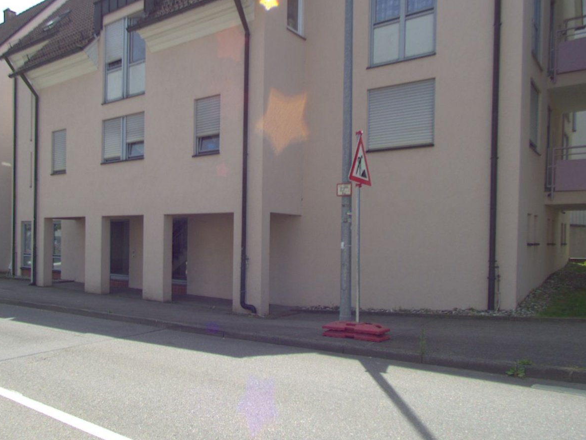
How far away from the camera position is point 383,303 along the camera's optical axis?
11.3 m

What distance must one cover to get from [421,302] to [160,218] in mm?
6502

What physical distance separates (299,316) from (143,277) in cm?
737

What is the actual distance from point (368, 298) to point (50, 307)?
7062 millimetres

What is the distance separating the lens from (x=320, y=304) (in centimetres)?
1184

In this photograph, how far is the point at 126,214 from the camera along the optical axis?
625 inches

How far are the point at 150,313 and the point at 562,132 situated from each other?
42.5 feet

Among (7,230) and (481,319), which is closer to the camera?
(481,319)

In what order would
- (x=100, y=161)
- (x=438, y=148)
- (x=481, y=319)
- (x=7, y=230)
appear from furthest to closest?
(x=7, y=230) > (x=100, y=161) > (x=438, y=148) > (x=481, y=319)

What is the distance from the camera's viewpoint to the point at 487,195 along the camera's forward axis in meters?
10.4

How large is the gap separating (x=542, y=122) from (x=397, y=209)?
417 cm

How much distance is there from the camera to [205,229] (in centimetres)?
1404

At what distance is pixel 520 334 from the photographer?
756 centimetres

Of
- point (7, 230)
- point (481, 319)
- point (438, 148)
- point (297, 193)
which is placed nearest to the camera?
point (481, 319)

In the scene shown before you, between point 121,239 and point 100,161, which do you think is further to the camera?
point 121,239

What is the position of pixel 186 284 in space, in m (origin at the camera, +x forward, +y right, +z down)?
(14.36, -3.12, 1.85)

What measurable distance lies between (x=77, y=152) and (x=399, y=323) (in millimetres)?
10742

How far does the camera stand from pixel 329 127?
12.2m

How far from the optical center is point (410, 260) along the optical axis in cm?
1111

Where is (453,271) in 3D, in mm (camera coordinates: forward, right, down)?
(10671, 3169, 1014)

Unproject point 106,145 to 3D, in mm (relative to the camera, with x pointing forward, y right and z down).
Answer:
(13842, -5369, -2106)

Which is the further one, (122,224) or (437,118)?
(122,224)

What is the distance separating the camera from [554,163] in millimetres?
12817
